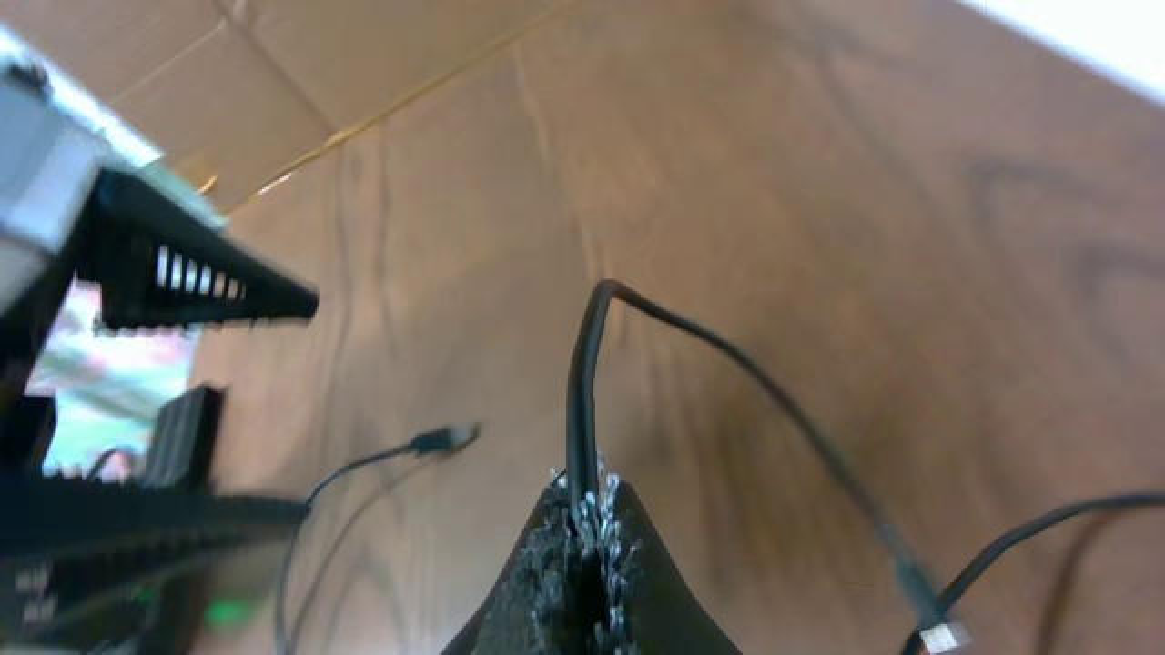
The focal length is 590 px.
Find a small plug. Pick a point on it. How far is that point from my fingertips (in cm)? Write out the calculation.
Where the fingertips would meet: at (575, 541), depth ~ 9.5 cm
Small plug: at (450, 437), depth ~ 41.1 cm
Forward = object depth - fingertip depth = 41.1 - 9.5 = 31.6 cm
Right of the fingertips ~ -8.8 cm
Down from the fingertips ~ 4.4 cm
Straight-line distance = sqrt(forward**2 + right**2 + down**2) = sqrt(31.6**2 + (-8.8)**2 + 4.4**2) = 33.1 cm
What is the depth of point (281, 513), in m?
0.178
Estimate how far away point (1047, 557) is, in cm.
24.8
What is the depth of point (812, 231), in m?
0.391
